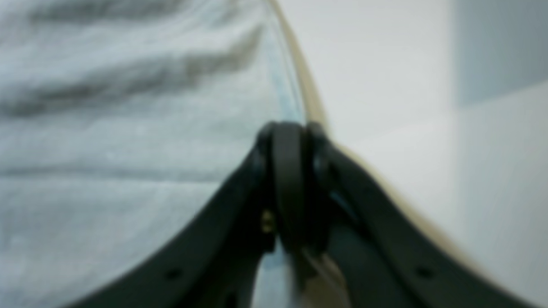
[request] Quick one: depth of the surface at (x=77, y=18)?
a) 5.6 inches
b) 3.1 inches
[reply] a)
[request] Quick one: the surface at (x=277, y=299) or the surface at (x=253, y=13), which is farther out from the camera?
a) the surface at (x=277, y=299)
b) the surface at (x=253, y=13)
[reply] b)
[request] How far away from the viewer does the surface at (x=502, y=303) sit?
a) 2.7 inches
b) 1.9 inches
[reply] b)
